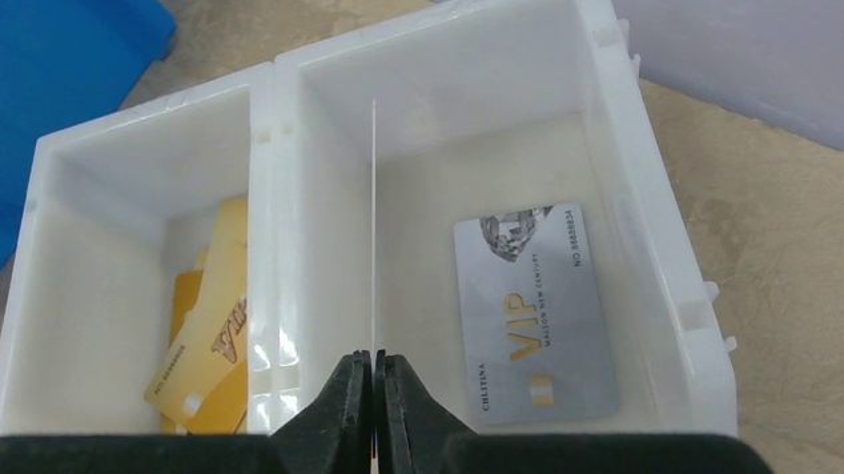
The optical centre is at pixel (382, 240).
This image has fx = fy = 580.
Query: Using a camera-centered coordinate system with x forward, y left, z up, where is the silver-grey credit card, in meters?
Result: (0.227, -0.060, -0.039)
